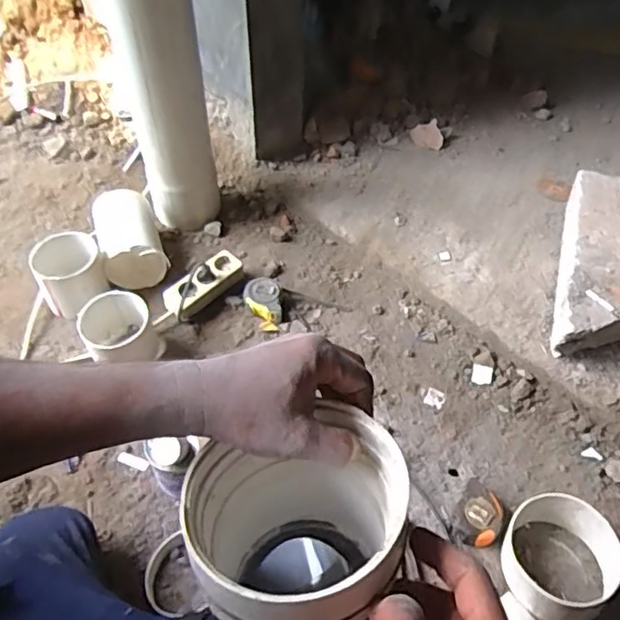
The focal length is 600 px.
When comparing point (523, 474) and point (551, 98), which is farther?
point (551, 98)

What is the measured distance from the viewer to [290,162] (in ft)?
4.730

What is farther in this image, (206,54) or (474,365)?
(206,54)

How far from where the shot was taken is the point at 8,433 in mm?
341

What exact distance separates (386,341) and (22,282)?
0.742 m

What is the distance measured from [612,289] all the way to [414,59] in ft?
3.453

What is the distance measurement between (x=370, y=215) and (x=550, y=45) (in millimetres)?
1031

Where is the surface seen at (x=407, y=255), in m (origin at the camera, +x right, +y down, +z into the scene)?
(0.200, -0.113, 1.209)

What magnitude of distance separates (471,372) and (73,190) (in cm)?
100.4

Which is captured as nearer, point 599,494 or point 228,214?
point 599,494

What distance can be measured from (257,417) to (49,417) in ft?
0.379

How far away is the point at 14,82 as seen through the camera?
1.711m

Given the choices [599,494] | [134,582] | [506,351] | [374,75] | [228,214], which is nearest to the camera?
[134,582]

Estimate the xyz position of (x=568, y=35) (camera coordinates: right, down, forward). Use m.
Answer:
(0.858, -0.910, 1.871)

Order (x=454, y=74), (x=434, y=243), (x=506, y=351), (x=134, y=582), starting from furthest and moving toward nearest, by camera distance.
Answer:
1. (x=454, y=74)
2. (x=434, y=243)
3. (x=506, y=351)
4. (x=134, y=582)

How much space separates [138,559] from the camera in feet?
2.798

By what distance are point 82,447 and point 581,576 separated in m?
0.756

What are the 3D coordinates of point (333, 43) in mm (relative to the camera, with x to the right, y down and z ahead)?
(58, -654, 1416)

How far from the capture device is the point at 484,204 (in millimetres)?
1309

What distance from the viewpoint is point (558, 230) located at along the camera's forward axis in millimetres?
1244

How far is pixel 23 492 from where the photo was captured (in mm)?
933

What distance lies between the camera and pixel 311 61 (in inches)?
53.62

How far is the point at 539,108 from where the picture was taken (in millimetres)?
1633
